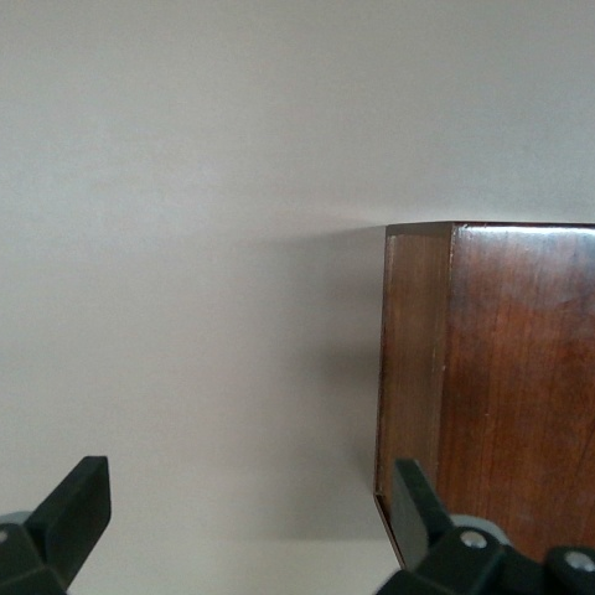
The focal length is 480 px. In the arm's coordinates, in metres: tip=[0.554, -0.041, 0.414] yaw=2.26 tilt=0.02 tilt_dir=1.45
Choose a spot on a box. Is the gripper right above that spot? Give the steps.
Box: at (549, 397)
Spot straight below the gripper: (266, 317)
Offset right in the image: about 0.228 m
Offset up in the image: about -0.041 m
Image right, in the arm's axes = (cos(yaw), sin(yaw)) = (cos(2.26), sin(2.26)) = (-0.636, 0.772)
Image up, in the arm's axes = (-sin(yaw), cos(yaw)) = (-0.772, -0.636)
Move = offset right * image right + offset up * image up = 0.228 * (-0.636, 0.772) + (-0.041) * (-0.772, -0.636) = (-0.113, 0.202) m
Target = tip + move = (0.554, -0.041) + (-0.113, 0.202) = (0.441, 0.161) m
Length of the move = sqrt((-0.113)^2 + 0.202^2) = 0.231 m
Lined up (within 0.02 m)? 0.231 >= 0.02, so no
